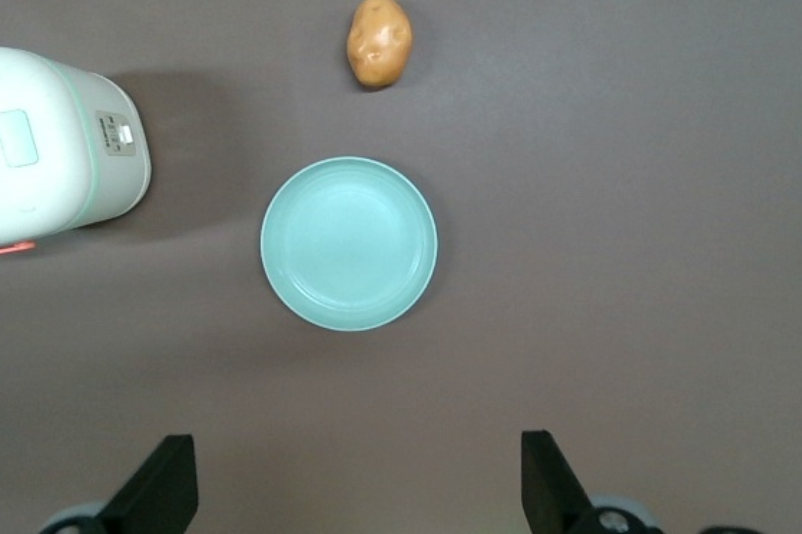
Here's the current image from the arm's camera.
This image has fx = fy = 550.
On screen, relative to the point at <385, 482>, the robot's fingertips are higher.
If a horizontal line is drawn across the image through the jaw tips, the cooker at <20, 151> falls above it.
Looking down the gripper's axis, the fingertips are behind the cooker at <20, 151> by 30.7 centimeters.
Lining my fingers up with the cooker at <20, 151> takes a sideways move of 30.3 centimeters to the left.
